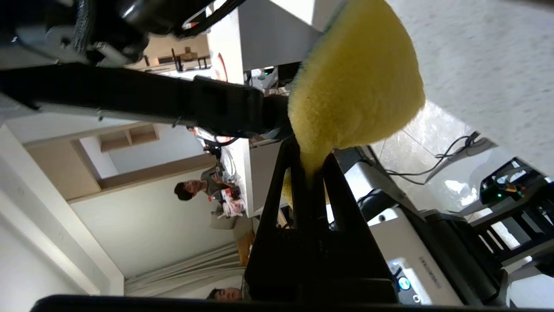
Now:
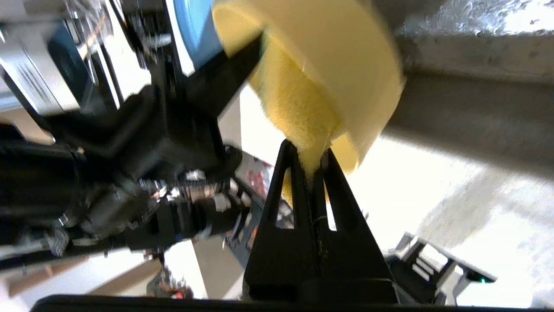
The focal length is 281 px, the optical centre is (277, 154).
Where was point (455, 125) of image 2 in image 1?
out of view
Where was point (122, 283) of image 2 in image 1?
[182, 167]
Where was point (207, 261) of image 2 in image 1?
[260, 168]
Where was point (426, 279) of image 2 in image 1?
[492, 252]
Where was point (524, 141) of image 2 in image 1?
out of view
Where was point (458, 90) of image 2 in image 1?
out of view
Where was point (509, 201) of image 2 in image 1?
out of view
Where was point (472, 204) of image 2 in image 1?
out of view
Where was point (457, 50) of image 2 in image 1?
out of view
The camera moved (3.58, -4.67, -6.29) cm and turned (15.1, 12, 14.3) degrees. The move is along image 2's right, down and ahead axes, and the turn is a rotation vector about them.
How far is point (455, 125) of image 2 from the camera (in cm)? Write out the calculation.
Match in image 1: out of view, so can't triangulate
Depth ≈ 25.4 cm
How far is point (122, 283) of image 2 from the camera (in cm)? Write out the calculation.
Match in image 1: (182, 167)
Lens distortion: small
Without the rotation = (182, 167) rotated by (-15.1, -12, -14.3) degrees = (119, 285)
Parallax in x = 119 - 122 = -3 px, too small to triangulate
Depth ≈ 325.5 cm
